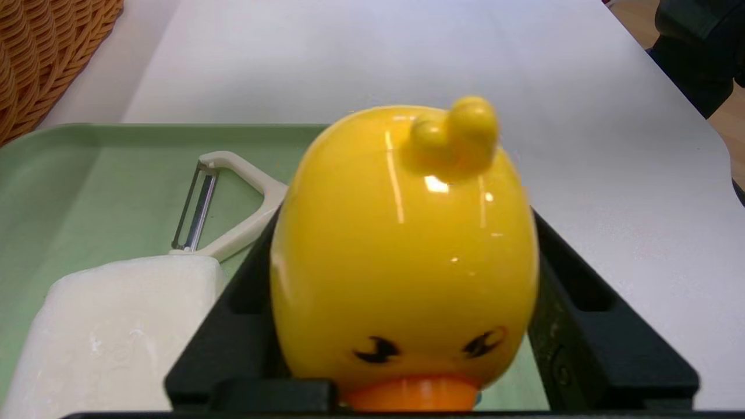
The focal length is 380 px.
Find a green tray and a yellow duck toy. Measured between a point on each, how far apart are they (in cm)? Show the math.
Green tray: pixel (96, 178), depth: about 19.9 cm
Yellow duck toy: pixel (404, 248), depth: about 6.4 cm
Gap in the image plane: about 15.5 cm
Depth gap = 19.9 - 6.4 = 13.5 cm
Straight-line distance = sqrt(gap in the image plane^2 + depth gap^2) = sqrt(15.5^2 + 13.5^2) = 20.6 cm
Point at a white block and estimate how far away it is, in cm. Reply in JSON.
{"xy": [125, 309], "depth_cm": 13.0}
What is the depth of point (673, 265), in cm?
18.7
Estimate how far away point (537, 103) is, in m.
0.26
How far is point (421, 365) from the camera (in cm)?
7.0
